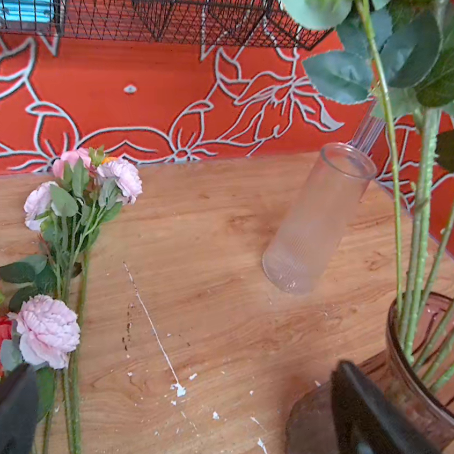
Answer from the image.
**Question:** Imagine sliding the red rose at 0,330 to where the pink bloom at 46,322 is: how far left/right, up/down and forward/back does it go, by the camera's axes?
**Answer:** Right 5.0 centimeters; up 1.2 centimeters; back 0.9 centimeters.

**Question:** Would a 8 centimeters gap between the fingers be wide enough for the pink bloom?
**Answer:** Yes.

